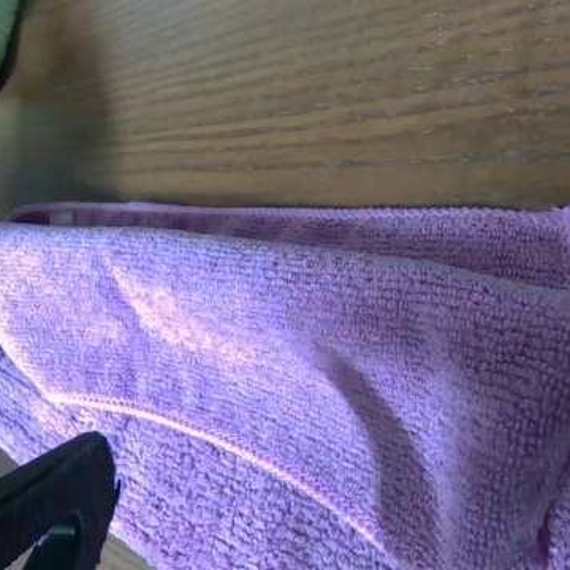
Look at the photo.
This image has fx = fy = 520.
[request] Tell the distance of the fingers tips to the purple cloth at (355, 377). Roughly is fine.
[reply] 3 cm.
